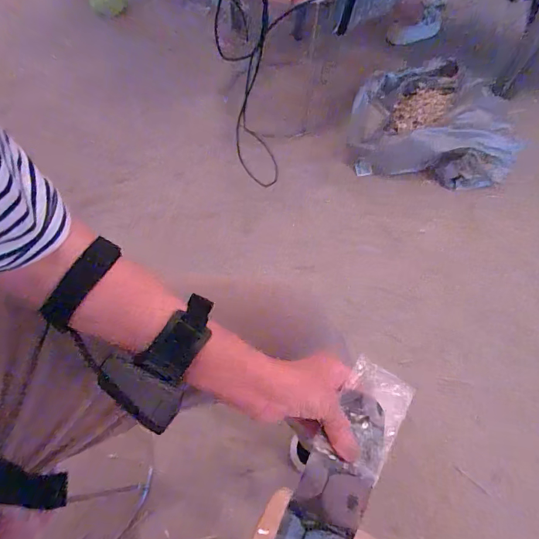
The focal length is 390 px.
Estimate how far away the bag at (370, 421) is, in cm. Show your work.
Endpoints: (397, 376), (343, 471)
Physical size ~ 10.7 cm
Apparent size = sqrt((397 - 343)**2 + (471 - 376)**2) = 109 px
Distance = focal length * physical size / apparent size = 390 * 10.7 / 109 = 38.3 cm
